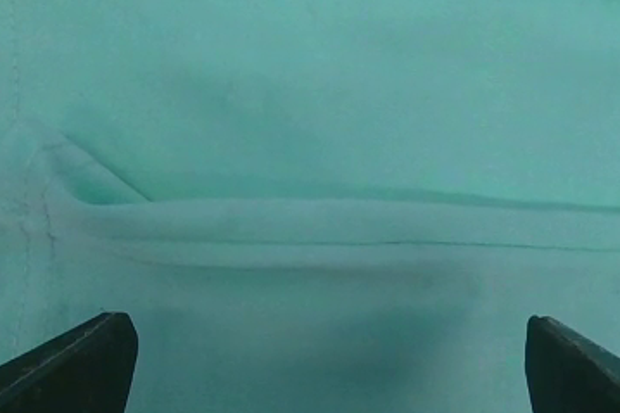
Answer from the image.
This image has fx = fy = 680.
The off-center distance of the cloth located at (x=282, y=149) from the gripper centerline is 1.5 centimetres left.
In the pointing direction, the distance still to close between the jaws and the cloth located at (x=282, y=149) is 5.9 centimetres.
